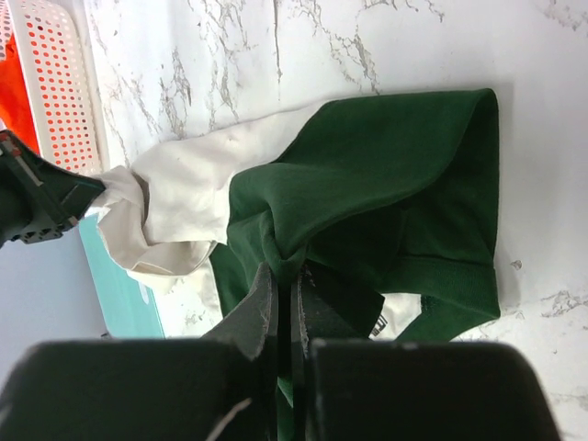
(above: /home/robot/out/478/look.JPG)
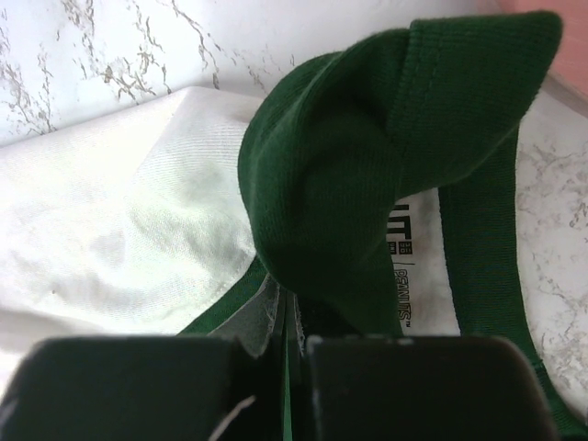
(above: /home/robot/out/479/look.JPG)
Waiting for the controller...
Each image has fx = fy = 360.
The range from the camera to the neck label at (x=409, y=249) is 13.8 cm.
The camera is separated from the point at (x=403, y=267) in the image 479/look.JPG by 14.0 cm.
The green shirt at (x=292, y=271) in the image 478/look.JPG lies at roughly 12.7 cm from the camera.
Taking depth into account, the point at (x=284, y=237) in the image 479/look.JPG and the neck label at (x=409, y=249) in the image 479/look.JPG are 6.6 cm apart.
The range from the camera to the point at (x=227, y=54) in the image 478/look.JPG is 32.1 cm.
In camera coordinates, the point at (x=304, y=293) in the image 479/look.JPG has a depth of 10.5 cm.
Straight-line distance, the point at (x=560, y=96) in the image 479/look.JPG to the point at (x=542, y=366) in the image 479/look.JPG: 9.8 cm.
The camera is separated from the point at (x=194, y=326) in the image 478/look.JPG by 48.0 cm.
